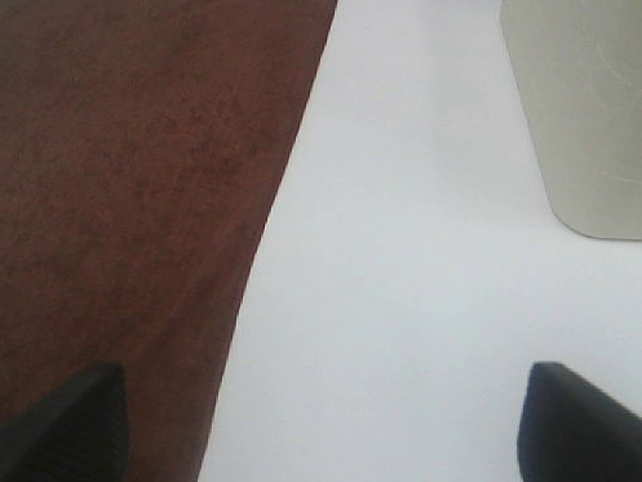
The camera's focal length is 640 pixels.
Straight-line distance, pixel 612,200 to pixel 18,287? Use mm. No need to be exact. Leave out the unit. 382
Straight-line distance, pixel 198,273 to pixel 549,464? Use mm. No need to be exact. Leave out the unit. 338
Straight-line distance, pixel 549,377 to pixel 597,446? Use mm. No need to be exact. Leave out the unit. 17
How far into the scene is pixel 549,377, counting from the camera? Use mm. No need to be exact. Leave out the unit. 109
